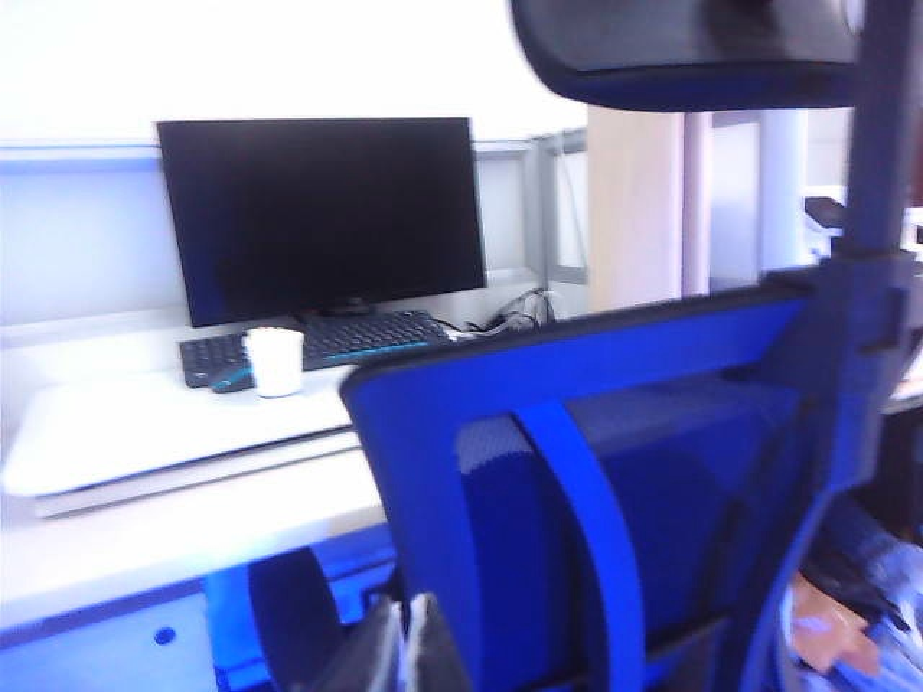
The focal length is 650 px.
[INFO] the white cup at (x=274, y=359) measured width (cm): 7.2
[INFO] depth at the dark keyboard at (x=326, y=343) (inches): 45.6
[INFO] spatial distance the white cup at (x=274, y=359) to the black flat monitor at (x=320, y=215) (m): 0.392
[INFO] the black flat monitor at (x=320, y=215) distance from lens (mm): 1215
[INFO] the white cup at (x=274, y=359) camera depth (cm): 92.4
